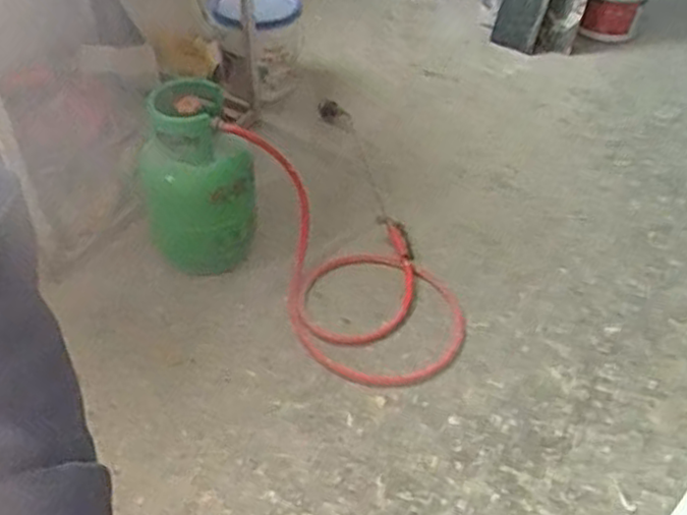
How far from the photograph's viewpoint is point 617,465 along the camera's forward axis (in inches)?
54.84

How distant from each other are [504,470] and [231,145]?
0.86 m

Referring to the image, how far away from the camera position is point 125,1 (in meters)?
2.46

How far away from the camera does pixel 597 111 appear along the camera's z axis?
2.10 meters

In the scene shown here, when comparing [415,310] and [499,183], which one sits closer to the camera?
[415,310]

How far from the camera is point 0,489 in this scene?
0.967 ft

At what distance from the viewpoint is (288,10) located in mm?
2138

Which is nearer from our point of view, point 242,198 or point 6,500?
point 6,500

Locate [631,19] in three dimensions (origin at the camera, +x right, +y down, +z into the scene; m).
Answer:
(0.842, -0.695, 2.196)

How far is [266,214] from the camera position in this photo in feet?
5.96

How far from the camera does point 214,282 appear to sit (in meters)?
1.75

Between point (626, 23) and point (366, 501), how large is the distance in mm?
1635

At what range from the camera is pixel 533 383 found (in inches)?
59.83

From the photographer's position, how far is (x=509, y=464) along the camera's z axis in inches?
55.20

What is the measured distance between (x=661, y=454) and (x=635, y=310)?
366mm

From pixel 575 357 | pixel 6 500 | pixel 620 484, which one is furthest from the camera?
pixel 575 357

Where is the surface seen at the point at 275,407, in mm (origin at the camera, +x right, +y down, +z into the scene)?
(-137, 302, 1506)

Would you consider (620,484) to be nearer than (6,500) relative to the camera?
No

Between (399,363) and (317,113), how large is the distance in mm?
885

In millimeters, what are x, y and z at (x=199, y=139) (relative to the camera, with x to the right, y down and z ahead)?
(-301, -247, 1568)

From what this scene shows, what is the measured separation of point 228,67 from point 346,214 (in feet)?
2.34

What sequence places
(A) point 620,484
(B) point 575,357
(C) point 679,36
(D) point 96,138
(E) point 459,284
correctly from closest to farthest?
1. (A) point 620,484
2. (B) point 575,357
3. (E) point 459,284
4. (D) point 96,138
5. (C) point 679,36

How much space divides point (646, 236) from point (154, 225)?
117.5cm
